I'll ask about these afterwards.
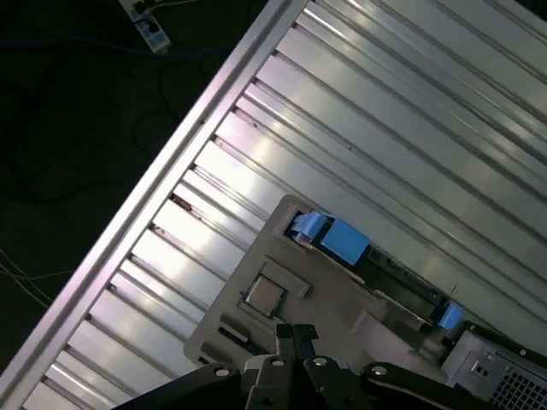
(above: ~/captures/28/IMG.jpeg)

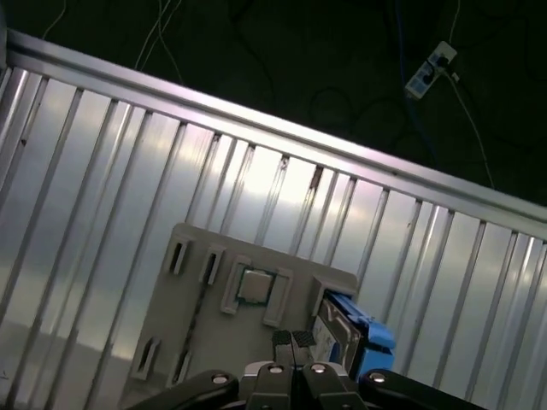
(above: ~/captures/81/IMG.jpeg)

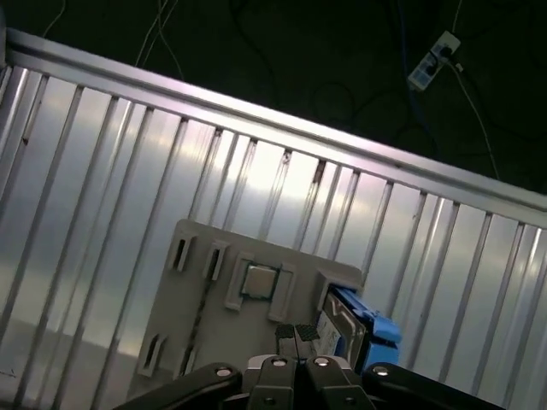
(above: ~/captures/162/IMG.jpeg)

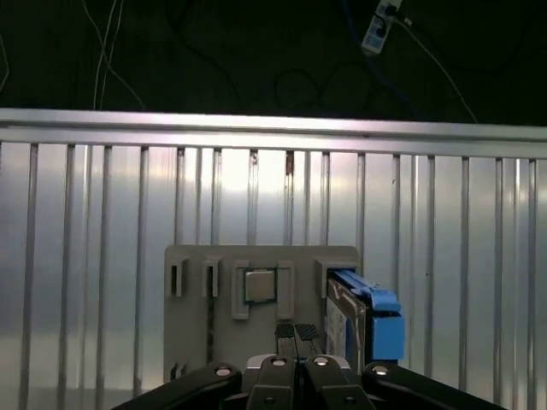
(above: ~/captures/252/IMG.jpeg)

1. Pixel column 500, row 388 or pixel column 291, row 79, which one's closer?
pixel column 500, row 388
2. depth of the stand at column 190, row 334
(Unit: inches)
14.1 inches
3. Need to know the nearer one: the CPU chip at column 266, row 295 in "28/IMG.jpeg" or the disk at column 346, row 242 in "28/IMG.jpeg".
the disk
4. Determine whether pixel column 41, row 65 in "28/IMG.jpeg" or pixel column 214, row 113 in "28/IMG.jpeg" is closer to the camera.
pixel column 214, row 113 in "28/IMG.jpeg"
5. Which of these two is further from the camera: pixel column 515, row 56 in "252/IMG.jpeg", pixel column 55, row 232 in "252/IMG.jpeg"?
pixel column 515, row 56 in "252/IMG.jpeg"
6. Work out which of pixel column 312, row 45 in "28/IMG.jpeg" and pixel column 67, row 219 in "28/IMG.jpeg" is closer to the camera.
pixel column 312, row 45 in "28/IMG.jpeg"
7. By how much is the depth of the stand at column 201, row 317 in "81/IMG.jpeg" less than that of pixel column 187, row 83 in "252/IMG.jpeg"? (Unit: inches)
33.8 inches
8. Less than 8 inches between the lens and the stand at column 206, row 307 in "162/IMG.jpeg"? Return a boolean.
false
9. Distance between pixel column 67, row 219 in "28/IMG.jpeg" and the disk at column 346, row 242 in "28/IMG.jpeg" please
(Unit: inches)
49.0 inches
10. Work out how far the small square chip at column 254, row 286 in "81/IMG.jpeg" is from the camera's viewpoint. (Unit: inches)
14.0 inches
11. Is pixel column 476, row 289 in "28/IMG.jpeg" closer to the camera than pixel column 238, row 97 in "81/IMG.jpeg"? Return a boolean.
true
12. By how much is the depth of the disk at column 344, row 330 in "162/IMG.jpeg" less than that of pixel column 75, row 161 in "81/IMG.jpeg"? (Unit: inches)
4.6 inches
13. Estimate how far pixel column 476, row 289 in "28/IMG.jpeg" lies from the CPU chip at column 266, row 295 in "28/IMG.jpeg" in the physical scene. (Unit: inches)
9.5 inches
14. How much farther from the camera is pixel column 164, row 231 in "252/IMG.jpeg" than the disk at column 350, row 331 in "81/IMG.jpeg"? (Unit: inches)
5.3 inches
